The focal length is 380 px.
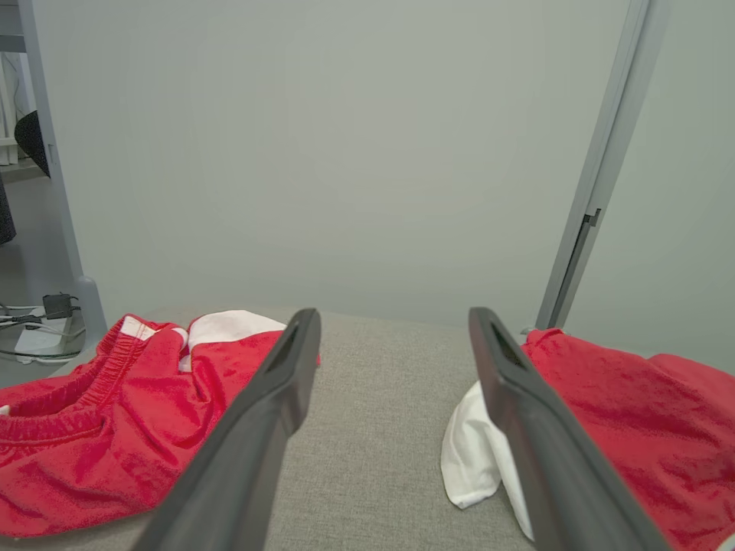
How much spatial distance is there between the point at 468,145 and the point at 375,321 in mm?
366

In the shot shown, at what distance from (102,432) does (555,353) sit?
335 millimetres

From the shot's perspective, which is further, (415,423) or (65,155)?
(65,155)

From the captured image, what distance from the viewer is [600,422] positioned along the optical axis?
25.6 centimetres

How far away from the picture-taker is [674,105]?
595mm

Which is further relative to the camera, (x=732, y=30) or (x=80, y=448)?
(x=732, y=30)

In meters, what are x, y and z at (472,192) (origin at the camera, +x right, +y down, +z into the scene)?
(0.194, -0.154, 0.686)

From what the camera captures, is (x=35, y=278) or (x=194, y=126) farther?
(x=35, y=278)

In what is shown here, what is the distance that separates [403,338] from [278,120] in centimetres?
45.4

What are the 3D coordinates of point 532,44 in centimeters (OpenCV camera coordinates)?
(26.4, -37.2, 59.0)

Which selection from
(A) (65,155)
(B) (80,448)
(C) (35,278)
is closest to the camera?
(B) (80,448)

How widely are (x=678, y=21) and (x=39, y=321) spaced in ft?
5.309

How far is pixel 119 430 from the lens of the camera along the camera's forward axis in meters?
0.242

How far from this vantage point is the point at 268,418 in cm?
7.4

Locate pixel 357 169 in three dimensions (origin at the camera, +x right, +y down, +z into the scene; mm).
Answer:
(-16, -192, 695)

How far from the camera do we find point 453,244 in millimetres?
727

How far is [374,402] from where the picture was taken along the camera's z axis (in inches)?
13.10

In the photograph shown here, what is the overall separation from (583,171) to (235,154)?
0.627 meters

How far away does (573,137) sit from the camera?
0.632m

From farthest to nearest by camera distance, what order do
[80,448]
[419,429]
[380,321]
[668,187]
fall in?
[668,187] → [380,321] → [419,429] → [80,448]

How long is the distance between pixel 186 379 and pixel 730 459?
0.388 metres

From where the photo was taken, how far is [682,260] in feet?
2.247

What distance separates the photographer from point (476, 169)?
671mm
